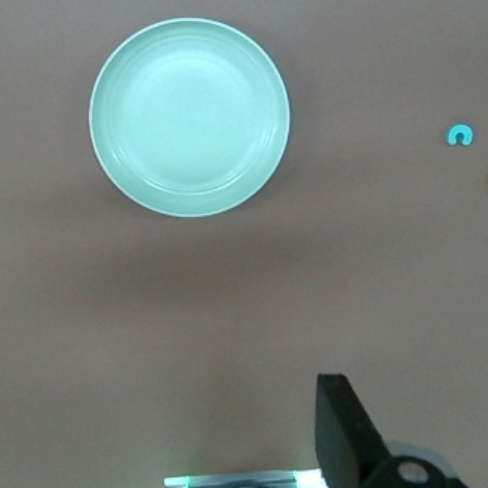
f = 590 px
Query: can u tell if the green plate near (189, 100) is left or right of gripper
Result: right
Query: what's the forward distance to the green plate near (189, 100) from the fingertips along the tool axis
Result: about 43 centimetres
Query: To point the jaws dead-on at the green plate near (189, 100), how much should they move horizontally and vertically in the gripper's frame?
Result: right: 2 centimetres and up: 9 centimetres
